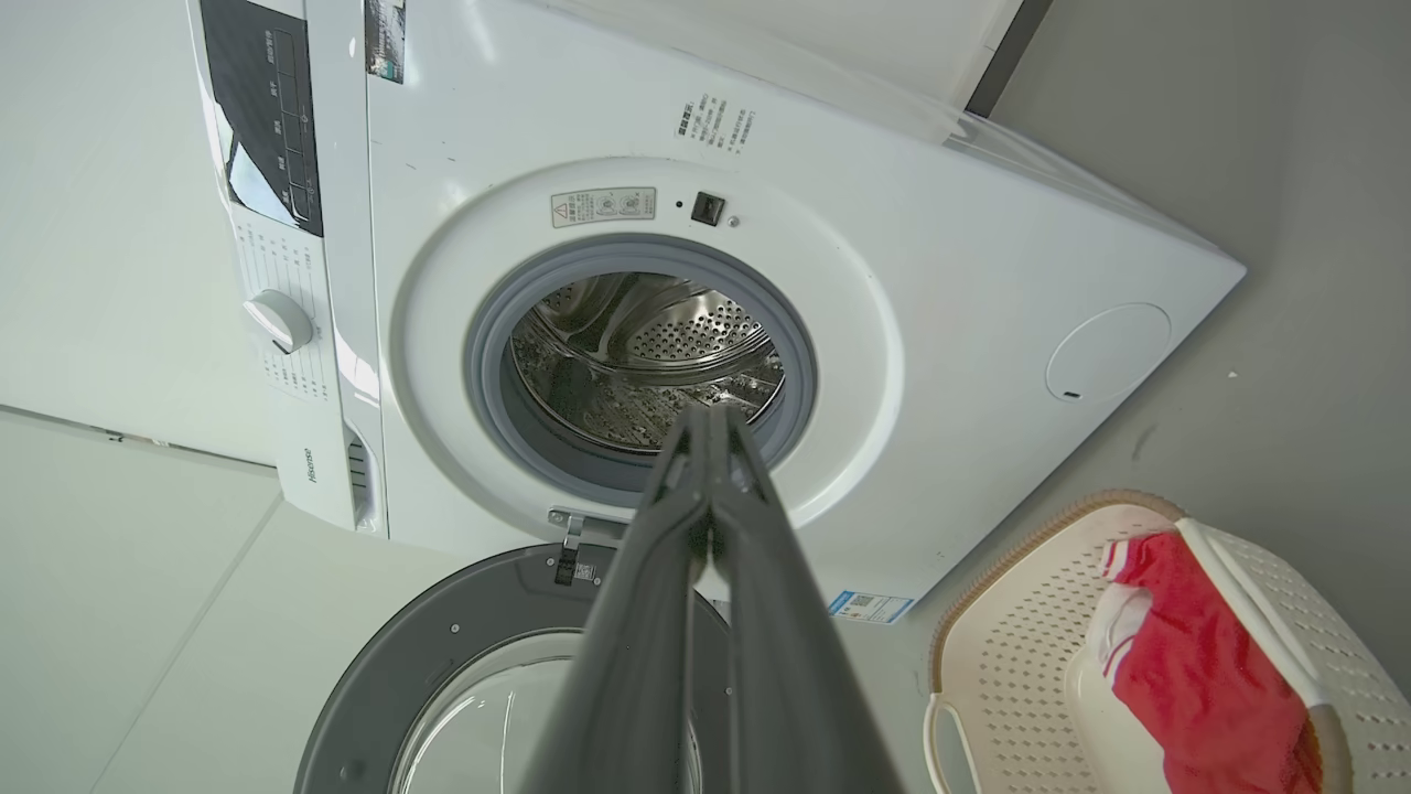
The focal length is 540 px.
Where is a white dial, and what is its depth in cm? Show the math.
Pixel: (281, 321)
Edges: (263, 291), (297, 348)
Size in pixels = sqrt((297 - 263)**2 + (348 - 291)**2) = 66 px
True size ~ 5.4 cm
Distance = focal length * true size / size in pixels = 540 * 5.4 / 66 = 44.2 cm
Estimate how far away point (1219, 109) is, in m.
0.522
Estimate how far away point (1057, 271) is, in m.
0.437
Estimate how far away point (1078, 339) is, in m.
0.480
